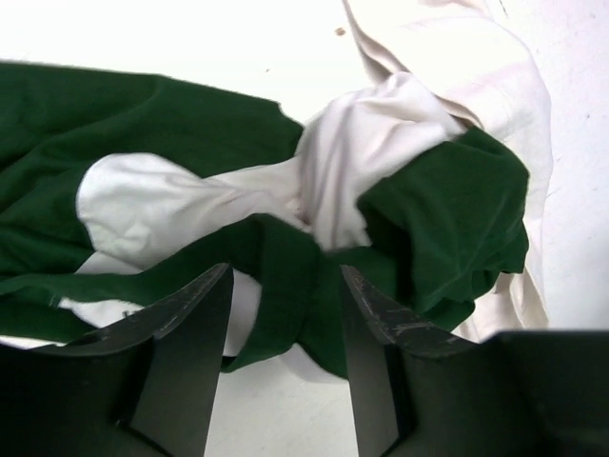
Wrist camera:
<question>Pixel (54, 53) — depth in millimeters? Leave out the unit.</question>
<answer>209</answer>
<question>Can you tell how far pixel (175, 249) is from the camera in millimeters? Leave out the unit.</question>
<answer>208</answer>
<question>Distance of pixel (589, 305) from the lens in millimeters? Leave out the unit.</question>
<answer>329</answer>
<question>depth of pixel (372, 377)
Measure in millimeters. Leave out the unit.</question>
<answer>80</answer>
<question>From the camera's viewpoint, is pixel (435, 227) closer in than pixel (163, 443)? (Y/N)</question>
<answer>N</answer>
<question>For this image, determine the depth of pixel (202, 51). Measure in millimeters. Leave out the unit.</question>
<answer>226</answer>
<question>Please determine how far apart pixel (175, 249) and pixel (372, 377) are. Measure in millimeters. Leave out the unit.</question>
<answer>154</answer>
